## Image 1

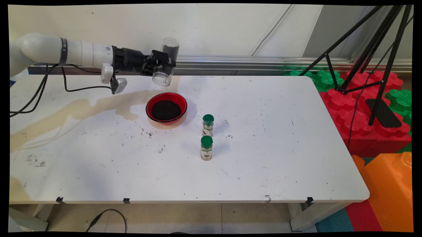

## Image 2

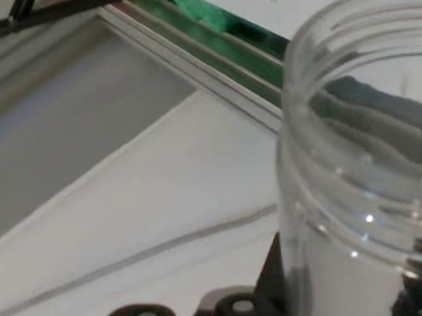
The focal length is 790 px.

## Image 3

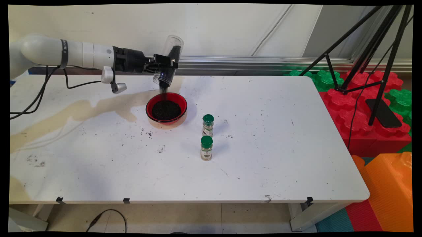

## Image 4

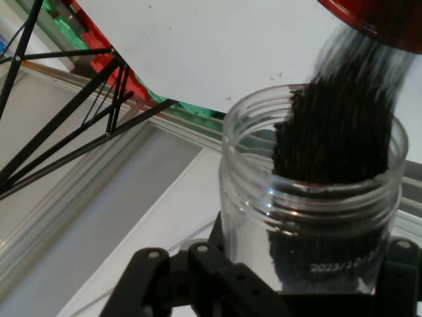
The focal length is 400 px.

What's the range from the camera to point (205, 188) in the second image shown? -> Looking through the camera, point (205, 188) in the second image shown is about 80.4 cm away.
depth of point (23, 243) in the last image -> Point (23, 243) in the last image is at a depth of 101.5 cm.
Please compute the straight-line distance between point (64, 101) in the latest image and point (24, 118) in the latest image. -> In the real scene, point (64, 101) in the latest image and point (24, 118) in the latest image are separated by 29.4 cm, point to point.
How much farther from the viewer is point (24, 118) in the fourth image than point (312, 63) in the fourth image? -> The additional distance from the camera to point (24, 118) in the fourth image, beyond point (312, 63) in the fourth image, is 154.1 cm.
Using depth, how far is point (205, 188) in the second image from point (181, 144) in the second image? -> Between point (205, 188) in the second image and point (181, 144) in the second image, the distance is 8.6 cm.
